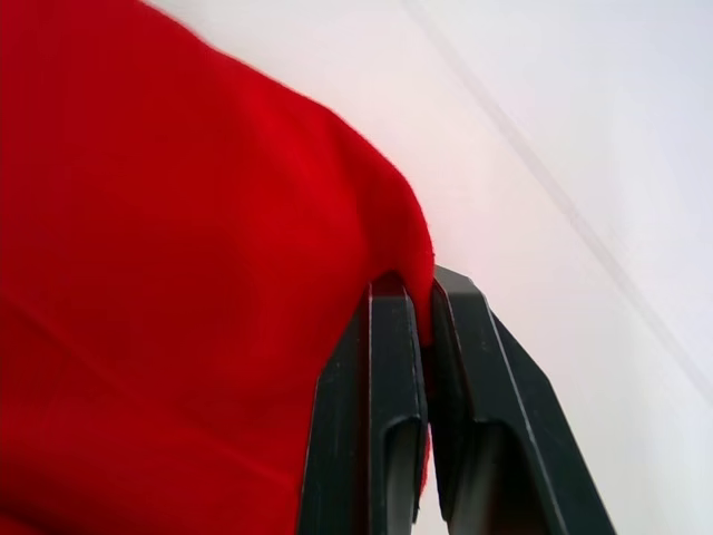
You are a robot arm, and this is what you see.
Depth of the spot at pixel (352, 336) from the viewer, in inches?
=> Roughly 2.7 in from the viewpoint.
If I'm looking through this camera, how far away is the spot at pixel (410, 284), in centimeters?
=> It's roughly 7.8 cm from the lens.
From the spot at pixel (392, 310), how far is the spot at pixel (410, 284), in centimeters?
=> Approximately 1.0 cm.
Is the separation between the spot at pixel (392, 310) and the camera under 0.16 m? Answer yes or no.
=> yes
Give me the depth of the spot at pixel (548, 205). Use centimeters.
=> Depth: 19.5 cm.
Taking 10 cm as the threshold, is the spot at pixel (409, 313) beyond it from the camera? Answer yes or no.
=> no
